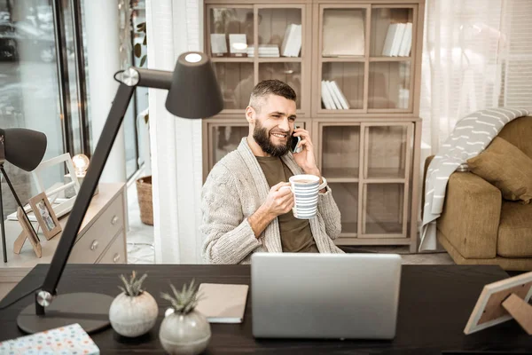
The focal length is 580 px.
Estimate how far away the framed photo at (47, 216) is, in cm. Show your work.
Edge pixels: (35, 195), (55, 236)
Physical size ≈ 17.1 cm
Apparent size = √((55 - 35)² + (236 - 195)²) = 46 px
Distance = focal length × physical size / apparent size = 580 × 17.1 / 46 = 215.6 cm
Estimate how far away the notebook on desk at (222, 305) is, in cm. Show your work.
Edge pixels: (196, 304), (246, 303)
Physical size ≈ 12.3 cm
Apparent size = √((246 - 196)² + (304 - 303)²) = 50 px
Distance = focal length × physical size / apparent size = 580 × 12.3 / 50 = 142.7 cm
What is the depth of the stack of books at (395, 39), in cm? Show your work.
Edge pixels: (397, 22), (397, 56)
Physical size ≈ 20.7 cm
Apparent size = 56 - 22 = 34 px
Distance = focal length × physical size / apparent size = 580 × 20.7 / 34 = 353.1 cm
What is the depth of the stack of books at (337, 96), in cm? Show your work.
Edge pixels: (334, 80), (334, 109)
Physical size ≈ 18.3 cm
Apparent size = 109 - 80 = 29 px
Distance = focal length × physical size / apparent size = 580 × 18.3 / 29 = 366.0 cm
